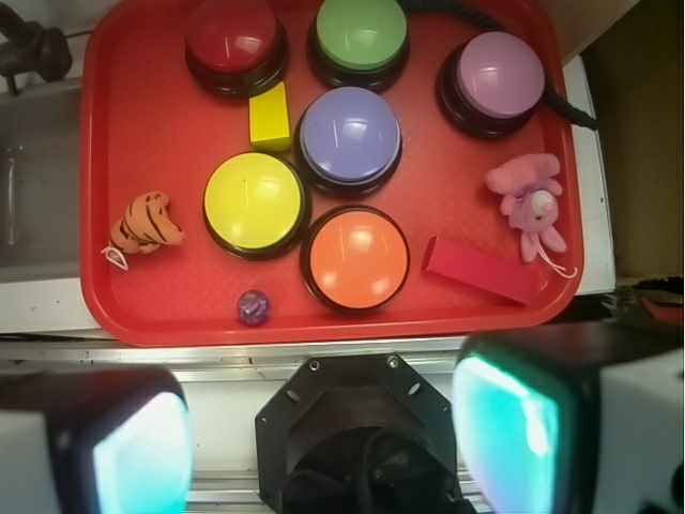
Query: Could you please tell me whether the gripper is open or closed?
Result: The gripper is open.
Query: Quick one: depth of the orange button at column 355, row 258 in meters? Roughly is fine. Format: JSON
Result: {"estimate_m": 0.25}
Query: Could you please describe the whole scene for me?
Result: A red tray holds six round, domed buttons in different colours, along with a yellow block, a red block, a small purple ball, an orange striped toy and a pink plush toy. Part of a grey sink with a dark tap is visible on the left. Parts of the gripper, with glowing blue-green surfaces, appear along the bottom of the view.
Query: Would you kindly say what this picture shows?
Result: It shows a view from above of a red tray with colourful round buttons, blocks and small toys on it, next to a sink.
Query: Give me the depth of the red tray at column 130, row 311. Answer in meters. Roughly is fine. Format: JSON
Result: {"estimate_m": 0.28}
